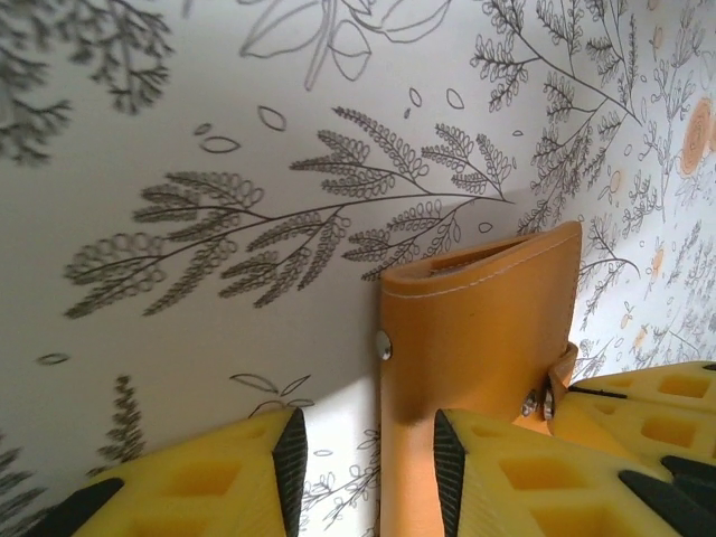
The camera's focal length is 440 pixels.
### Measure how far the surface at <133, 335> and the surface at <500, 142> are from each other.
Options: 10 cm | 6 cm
10 cm

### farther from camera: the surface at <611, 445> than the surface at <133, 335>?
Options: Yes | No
Yes

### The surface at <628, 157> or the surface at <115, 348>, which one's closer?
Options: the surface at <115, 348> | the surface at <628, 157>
the surface at <115, 348>

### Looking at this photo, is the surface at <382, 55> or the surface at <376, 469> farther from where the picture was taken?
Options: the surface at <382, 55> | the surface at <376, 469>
the surface at <376, 469>

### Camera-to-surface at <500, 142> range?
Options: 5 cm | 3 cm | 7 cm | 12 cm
12 cm

